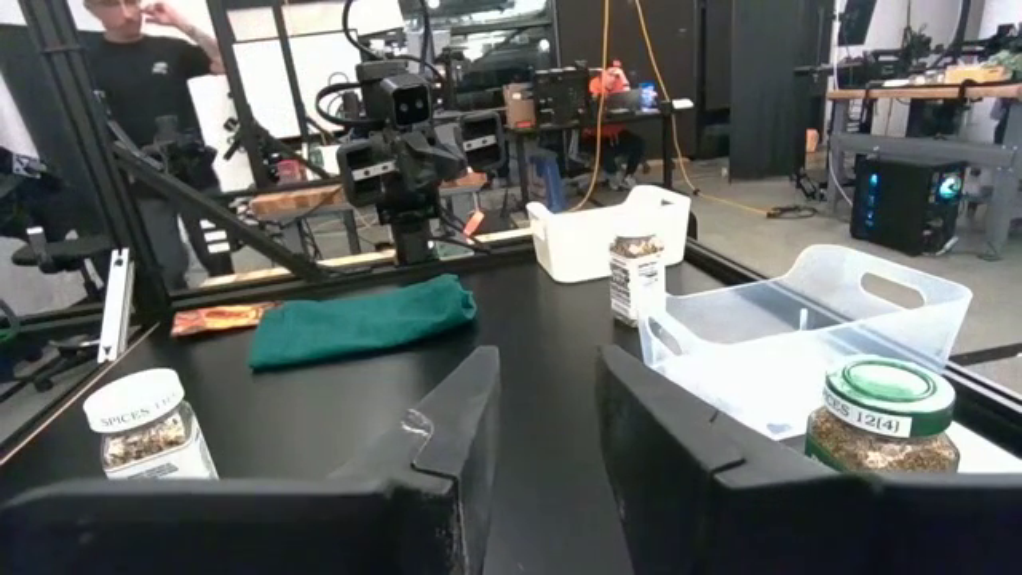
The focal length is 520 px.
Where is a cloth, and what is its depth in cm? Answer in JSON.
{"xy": [310, 333], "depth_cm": 57.8}
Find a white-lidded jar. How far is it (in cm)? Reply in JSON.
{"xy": [139, 414], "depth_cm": 27.8}
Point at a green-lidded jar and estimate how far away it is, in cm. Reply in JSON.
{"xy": [882, 420], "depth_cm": 20.7}
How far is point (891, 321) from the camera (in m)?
0.323
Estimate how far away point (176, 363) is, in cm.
57.6
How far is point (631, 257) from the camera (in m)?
0.506
